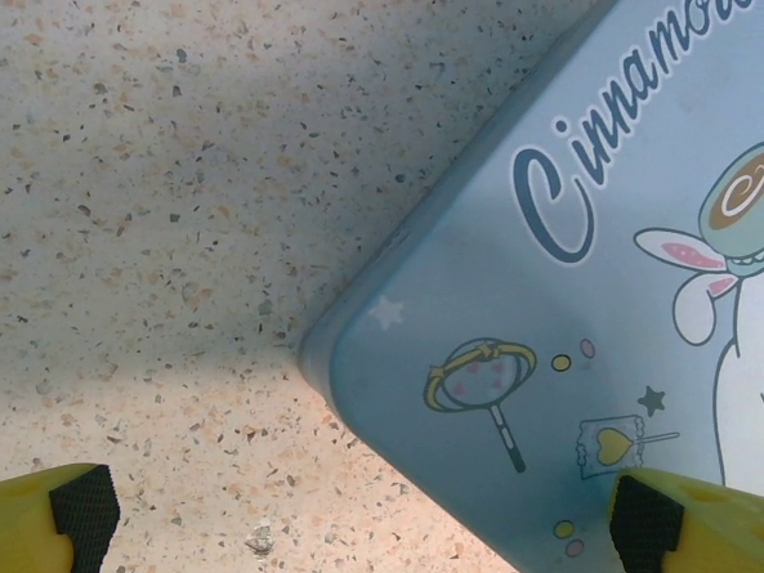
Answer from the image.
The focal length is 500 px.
the tin near (519, 386) lateral offset from jaws:
right by 1.2 inches
vertical error from the tool axis to the tin near (519, 386), wrist view:
up by 0.7 inches
